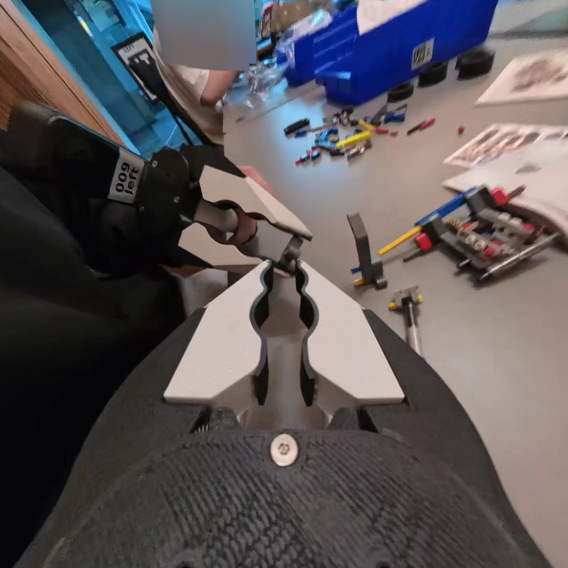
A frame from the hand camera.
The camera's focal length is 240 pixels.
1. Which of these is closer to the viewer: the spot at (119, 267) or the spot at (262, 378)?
the spot at (262, 378)
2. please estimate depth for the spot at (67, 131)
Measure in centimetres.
14.0 centimeters
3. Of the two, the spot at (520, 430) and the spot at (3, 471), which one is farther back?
the spot at (3, 471)
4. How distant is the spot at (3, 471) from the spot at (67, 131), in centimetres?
20.4 centimeters
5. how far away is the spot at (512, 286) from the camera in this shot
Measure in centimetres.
16.4 centimeters
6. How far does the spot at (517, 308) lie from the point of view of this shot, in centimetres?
15.4 centimeters
